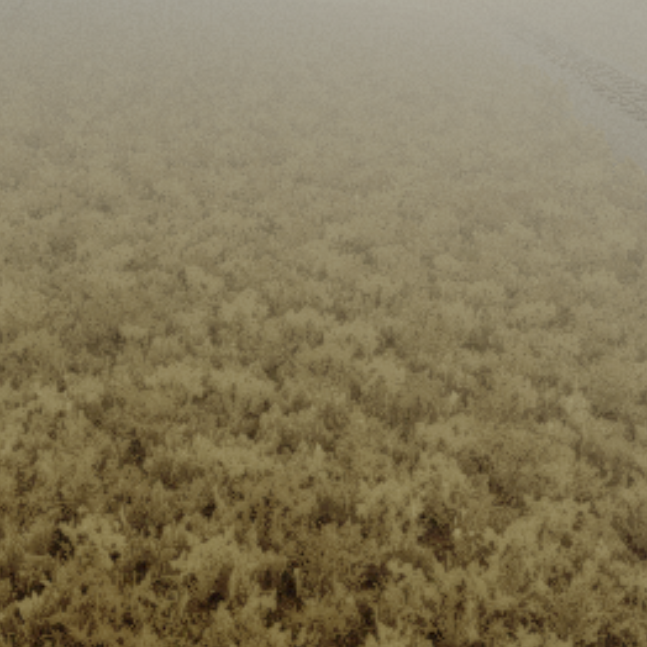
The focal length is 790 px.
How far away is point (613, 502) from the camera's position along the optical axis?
8.17m

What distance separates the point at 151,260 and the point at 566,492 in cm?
628

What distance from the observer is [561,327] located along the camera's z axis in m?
11.6

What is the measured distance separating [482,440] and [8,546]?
4.35m

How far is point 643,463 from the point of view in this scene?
27.3 feet

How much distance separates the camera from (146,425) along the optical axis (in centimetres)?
793

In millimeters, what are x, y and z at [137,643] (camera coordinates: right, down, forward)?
(-1247, 2002, 5479)

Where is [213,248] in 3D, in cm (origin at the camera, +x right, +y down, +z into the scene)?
(-167, -119, 1165)

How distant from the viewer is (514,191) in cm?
1641

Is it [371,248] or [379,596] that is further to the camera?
[371,248]

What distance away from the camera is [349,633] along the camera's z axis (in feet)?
21.6

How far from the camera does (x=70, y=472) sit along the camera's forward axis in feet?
23.2

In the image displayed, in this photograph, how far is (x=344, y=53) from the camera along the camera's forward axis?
112ft

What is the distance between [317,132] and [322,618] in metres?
15.3

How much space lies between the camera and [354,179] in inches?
632

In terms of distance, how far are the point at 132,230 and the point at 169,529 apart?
6.59 meters

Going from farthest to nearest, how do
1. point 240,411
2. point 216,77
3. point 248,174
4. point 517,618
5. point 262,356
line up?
point 216,77 > point 248,174 > point 262,356 > point 240,411 > point 517,618

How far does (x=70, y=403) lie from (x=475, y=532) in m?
3.93

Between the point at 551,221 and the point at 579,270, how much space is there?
2.41 metres

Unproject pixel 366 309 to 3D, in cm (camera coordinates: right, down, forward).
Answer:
(53, -28, 1095)

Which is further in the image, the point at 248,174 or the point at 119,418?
the point at 248,174

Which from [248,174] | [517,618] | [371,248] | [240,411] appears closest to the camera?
[517,618]

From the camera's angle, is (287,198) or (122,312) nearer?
(122,312)
